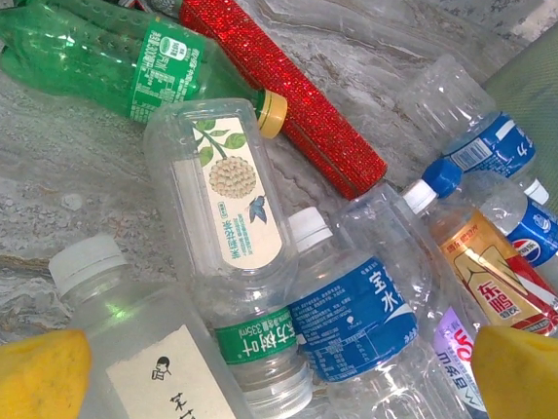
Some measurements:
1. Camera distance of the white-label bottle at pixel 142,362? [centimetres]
Looks like 14.2cm.
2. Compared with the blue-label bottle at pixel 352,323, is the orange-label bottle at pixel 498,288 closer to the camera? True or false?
false
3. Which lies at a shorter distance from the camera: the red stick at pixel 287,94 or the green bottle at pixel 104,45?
I'd say the green bottle.
